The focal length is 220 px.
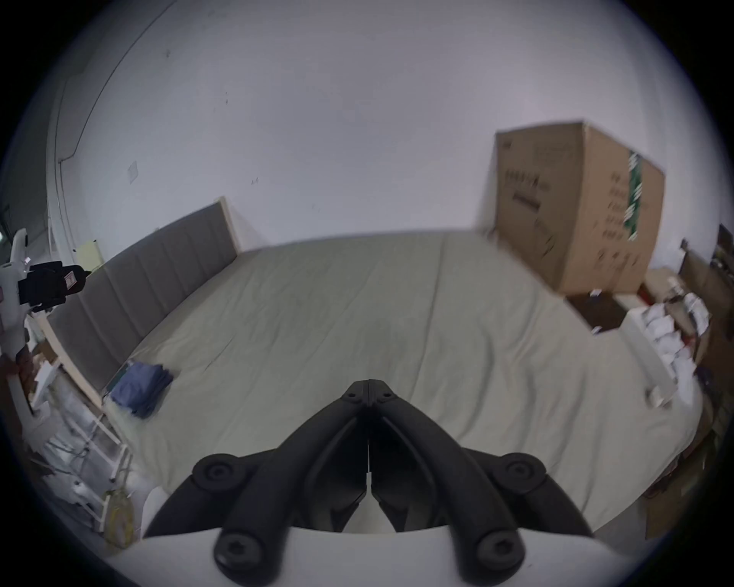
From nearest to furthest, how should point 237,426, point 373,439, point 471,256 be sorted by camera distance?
point 373,439
point 237,426
point 471,256

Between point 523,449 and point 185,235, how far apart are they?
137.3 centimetres

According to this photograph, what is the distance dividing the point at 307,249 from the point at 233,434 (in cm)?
85.6

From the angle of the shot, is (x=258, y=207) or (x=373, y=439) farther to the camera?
(x=258, y=207)

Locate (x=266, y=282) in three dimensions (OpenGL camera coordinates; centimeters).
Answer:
(-38.5, 4.4, -77.3)

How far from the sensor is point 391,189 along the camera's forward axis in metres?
0.95

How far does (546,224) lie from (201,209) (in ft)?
4.99

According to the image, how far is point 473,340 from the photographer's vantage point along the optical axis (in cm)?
41.1

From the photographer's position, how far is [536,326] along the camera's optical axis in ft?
1.32

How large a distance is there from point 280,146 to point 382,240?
730mm

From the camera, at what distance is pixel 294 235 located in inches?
45.38

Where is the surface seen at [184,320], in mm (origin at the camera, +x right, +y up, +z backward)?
(-695, -100, -630)

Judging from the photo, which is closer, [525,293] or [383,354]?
[383,354]

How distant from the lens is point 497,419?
264mm

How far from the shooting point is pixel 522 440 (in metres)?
0.22

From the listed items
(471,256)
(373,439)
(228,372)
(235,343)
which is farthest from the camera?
(471,256)

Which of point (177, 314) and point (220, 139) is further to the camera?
point (220, 139)

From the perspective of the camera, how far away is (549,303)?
457 mm

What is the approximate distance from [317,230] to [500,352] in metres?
1.03

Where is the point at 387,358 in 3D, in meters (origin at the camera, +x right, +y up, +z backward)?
(0.040, -0.126, -0.409)

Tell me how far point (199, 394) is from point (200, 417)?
66 mm

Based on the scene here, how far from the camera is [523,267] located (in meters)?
0.63

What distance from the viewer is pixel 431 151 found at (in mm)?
825
